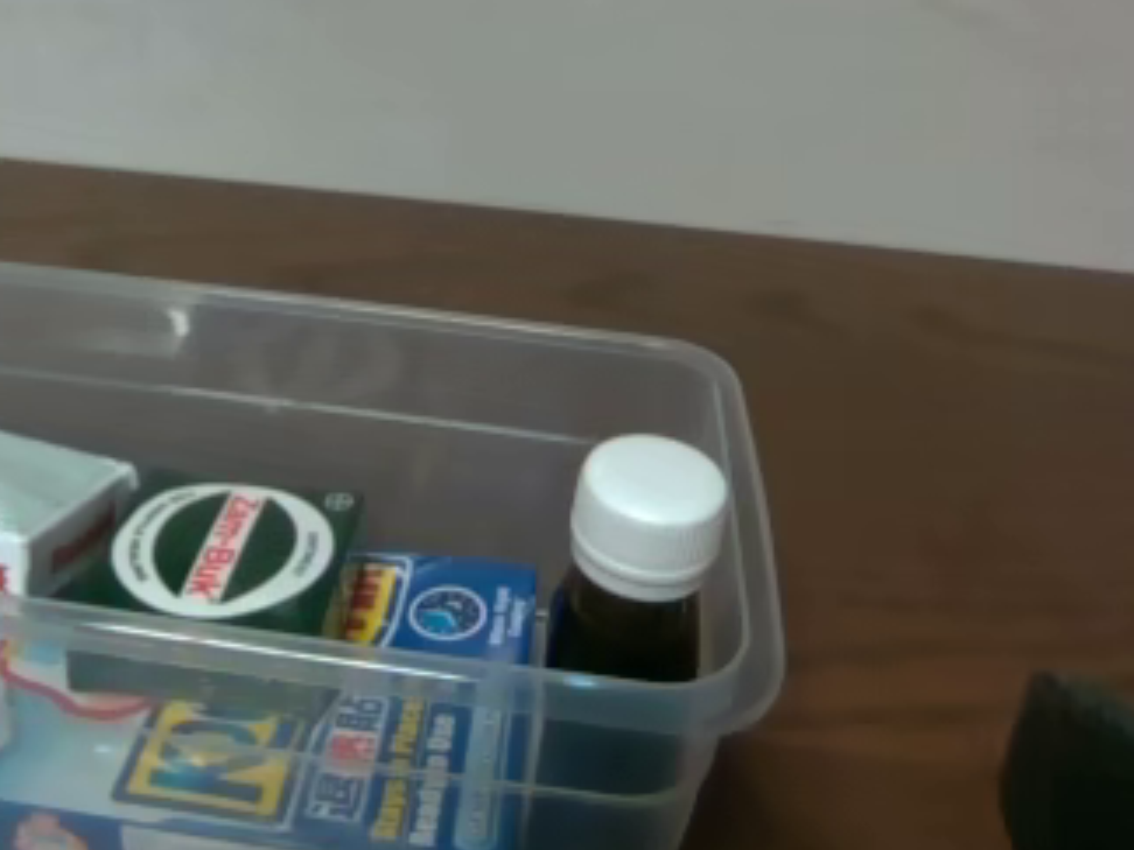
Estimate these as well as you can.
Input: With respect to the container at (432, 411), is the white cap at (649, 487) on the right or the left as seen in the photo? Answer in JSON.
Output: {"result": "right"}
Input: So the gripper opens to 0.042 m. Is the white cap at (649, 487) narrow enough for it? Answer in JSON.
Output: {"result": true}
